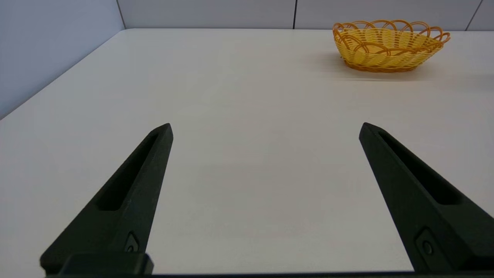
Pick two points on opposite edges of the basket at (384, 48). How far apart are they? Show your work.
Real span ≈ 16.1 cm
Edges: (337, 46), (442, 46)
Span in pixels = 442 − 337 = 105 px
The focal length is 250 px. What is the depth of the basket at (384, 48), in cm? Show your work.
Distance = focal length × real span / span in pixels = 250 × 16.1 / 105 = 38.3 cm
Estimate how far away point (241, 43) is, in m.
0.515
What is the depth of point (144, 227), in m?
0.083
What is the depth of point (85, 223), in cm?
6.8
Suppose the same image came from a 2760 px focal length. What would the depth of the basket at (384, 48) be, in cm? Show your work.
Distance = focal length × real span / span in pixels = 2760 × 16.1 / 105 = 423.2 cm
